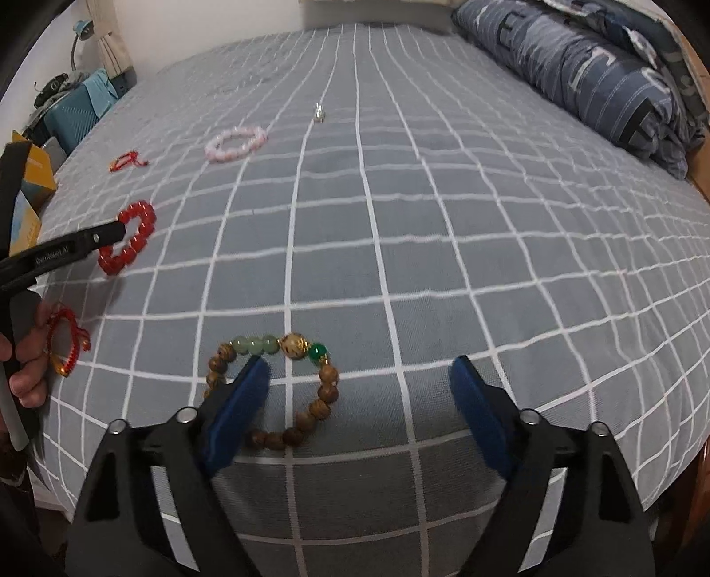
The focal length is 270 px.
By my estimate, pixel (144, 290) is 14 centimeters from the camera.
By my estimate, pixel (489, 183) is 19 centimeters from the camera.
By my estimate, pixel (256, 337) is 12 centimeters from the camera.
By my estimate, pixel (226, 349) is 12 centimeters from the camera.
By my estimate, pixel (461, 235) is 16 centimeters from the camera.
By my estimate, pixel (579, 326) is 12 centimeters from the camera.
distance from pixel (226, 349) to pixel (144, 290) is roughly 9 centimeters
